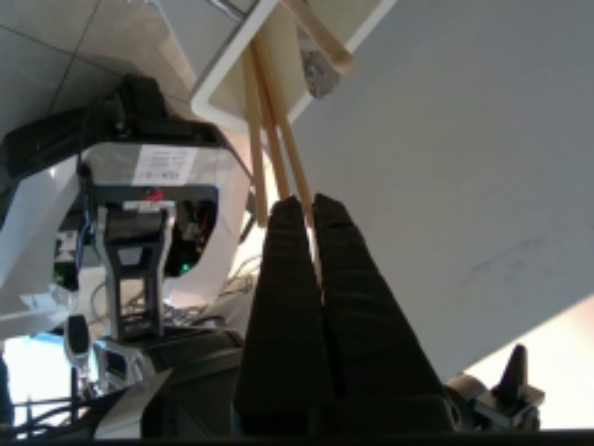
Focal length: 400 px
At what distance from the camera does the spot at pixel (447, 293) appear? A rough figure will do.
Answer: The spot at pixel (447, 293) sits about 24 cm away.
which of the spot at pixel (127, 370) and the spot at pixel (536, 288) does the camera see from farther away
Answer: That would be the spot at pixel (127, 370).
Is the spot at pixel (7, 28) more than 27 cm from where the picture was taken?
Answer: Yep.
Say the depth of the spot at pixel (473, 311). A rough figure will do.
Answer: Roughly 23 cm from the viewpoint.
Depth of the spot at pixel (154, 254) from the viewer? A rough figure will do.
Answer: Roughly 88 cm.
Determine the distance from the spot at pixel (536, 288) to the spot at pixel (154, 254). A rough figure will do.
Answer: roughly 80 cm
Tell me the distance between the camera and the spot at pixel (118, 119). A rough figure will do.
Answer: Somewhere near 63 cm.
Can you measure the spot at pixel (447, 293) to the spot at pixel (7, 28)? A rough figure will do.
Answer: Close to 82 cm.
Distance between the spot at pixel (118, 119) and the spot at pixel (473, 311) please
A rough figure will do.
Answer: About 59 cm, straight-line.
